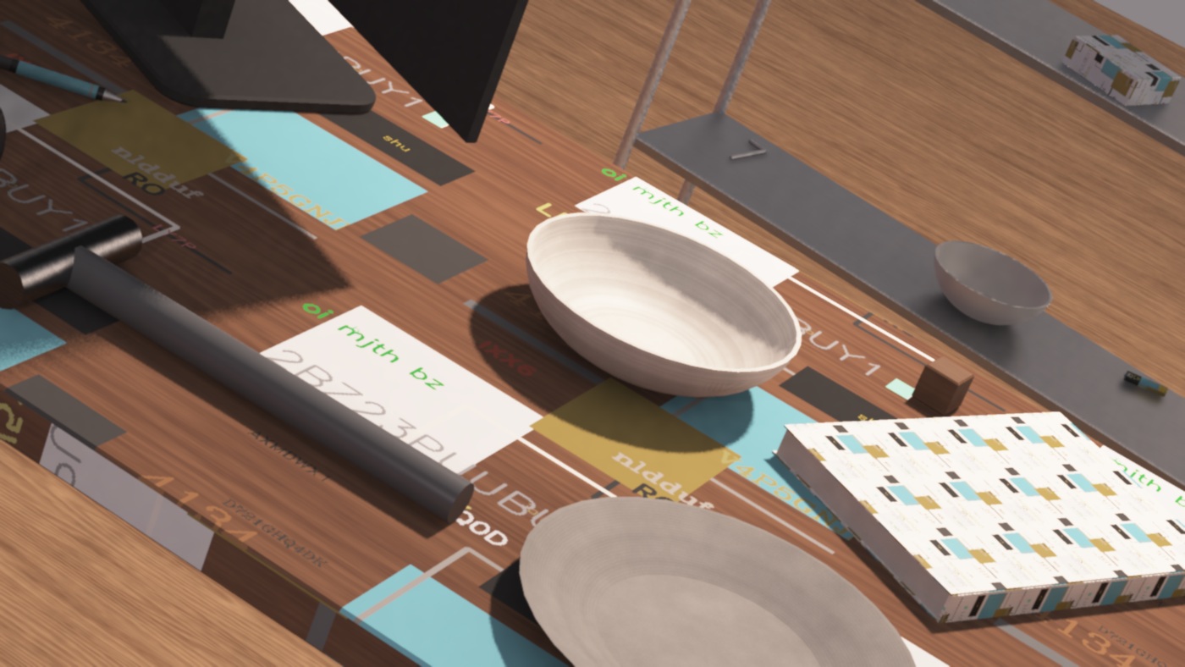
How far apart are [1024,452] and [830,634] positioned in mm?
302

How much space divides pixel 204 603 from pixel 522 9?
1456mm

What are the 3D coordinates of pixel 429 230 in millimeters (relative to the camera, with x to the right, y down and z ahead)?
(-105, -66, 1786)

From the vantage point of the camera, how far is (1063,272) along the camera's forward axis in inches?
181.79

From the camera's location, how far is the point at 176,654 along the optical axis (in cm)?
288.2

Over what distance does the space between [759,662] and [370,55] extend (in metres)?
0.690

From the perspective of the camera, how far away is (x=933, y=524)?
5.366 ft

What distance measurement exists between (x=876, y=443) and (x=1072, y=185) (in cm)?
337.2

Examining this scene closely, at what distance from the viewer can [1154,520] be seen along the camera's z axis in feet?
5.715

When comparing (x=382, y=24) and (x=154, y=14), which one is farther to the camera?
(x=154, y=14)

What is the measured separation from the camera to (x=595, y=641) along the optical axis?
1430mm

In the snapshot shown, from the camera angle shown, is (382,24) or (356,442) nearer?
(356,442)

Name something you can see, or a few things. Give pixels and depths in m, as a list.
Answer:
- bowl (658,305): 1.787 m
- book (992,512): 1.675 m

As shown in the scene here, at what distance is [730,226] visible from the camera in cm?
431.1

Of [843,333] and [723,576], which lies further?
[843,333]

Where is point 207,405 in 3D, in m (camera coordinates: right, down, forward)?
(-0.209, 0.039, 1.510)

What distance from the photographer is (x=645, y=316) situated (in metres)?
1.777

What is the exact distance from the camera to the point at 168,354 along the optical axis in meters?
1.542
